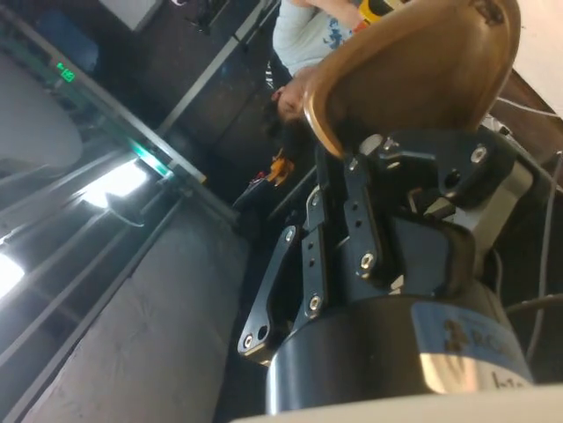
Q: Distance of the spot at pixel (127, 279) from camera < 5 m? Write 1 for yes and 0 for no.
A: 1
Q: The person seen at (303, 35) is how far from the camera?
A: Roughly 1.93 m
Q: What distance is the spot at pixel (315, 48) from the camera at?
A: Roughly 1.95 m
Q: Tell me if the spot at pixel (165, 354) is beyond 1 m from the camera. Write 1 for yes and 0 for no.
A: 1
